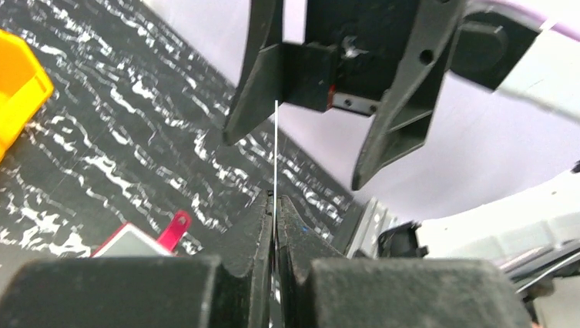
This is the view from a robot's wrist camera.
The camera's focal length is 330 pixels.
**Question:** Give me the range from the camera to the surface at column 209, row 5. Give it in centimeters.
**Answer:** about 74.6 cm

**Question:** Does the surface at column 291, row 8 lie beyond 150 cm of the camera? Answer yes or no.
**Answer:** no

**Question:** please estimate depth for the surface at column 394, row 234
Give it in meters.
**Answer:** about 0.478 m

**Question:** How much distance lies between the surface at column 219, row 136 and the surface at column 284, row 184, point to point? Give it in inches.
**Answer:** about 5.8 in

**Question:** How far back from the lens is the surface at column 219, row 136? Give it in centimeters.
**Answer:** about 59.5 cm

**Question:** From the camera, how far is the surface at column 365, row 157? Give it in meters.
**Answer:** about 0.178 m

